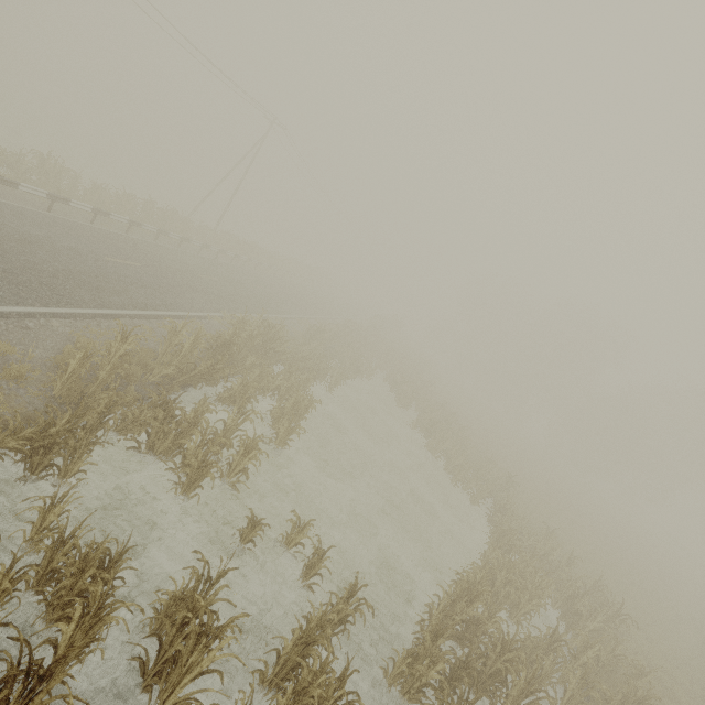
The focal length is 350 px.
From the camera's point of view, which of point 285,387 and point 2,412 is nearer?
point 2,412

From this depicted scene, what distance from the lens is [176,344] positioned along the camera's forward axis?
35.2 ft

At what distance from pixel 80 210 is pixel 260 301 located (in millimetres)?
10371

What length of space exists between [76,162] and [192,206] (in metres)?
18.8

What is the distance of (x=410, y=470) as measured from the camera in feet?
59.0

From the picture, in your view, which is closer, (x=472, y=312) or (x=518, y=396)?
(x=518, y=396)

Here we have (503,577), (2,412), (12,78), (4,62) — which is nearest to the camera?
(2,412)

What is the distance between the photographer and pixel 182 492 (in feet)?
25.7

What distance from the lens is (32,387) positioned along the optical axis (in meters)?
7.53

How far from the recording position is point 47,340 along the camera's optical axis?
352 inches

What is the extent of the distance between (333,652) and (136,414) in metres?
6.09

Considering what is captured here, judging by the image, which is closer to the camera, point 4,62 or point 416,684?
point 416,684

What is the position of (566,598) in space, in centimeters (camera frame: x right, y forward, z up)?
(808, 1329, -928)

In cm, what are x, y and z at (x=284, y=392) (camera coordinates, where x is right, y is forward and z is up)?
(-274, 1424, -162)

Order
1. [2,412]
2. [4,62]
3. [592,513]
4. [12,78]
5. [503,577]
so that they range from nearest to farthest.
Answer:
[2,412], [503,577], [592,513], [12,78], [4,62]

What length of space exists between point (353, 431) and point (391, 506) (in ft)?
15.2
